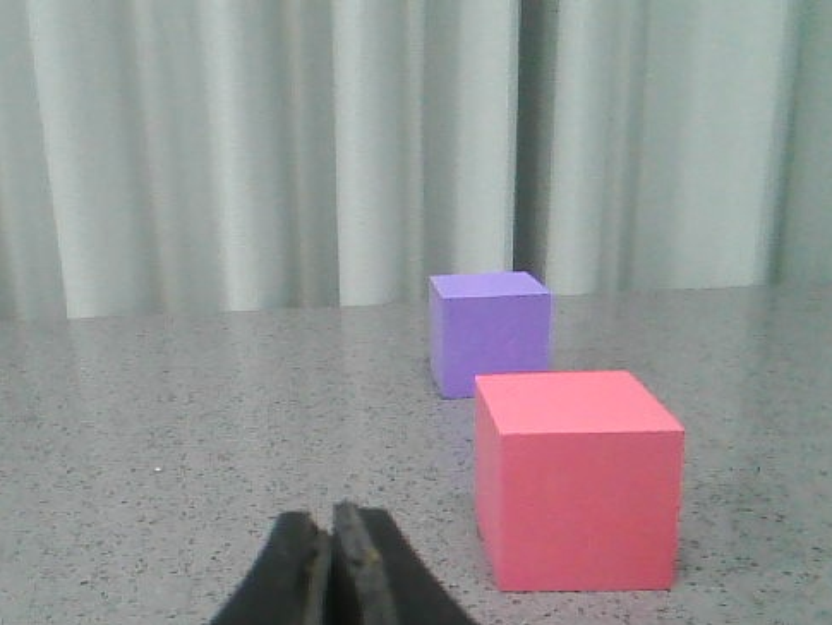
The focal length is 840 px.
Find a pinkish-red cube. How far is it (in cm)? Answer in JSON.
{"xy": [577, 447], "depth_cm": 27.9}
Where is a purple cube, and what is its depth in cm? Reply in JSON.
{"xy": [489, 318], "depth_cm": 47.0}
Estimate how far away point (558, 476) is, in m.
0.282
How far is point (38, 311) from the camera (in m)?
0.743
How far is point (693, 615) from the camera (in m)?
0.280
